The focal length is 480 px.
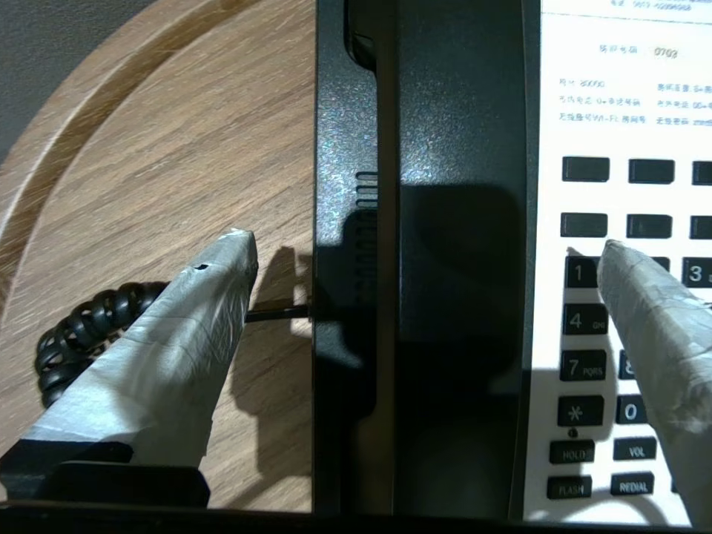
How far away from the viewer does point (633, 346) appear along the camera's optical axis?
11.2 centimetres

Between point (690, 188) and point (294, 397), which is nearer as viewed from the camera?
point (690, 188)

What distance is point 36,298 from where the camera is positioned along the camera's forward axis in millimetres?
186

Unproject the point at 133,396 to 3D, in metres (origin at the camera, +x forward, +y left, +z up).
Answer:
(0.086, 0.039, -0.023)

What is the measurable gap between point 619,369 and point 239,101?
173mm

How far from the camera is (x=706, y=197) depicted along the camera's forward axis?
6.01 inches

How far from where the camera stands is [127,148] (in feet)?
0.630

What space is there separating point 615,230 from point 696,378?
0.078 metres

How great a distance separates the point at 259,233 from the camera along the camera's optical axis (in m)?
0.192

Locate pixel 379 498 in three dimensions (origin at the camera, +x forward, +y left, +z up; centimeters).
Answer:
(14.1, -0.7, -6.9)

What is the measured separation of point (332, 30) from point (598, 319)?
125 millimetres

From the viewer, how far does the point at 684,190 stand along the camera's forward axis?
15.2cm

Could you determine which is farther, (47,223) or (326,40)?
(47,223)

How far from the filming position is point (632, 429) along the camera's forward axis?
15.7 centimetres

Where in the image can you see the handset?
(460, 223)

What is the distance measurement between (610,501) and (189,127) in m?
0.208

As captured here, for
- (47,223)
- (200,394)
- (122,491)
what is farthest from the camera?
(47,223)

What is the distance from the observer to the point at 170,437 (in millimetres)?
88
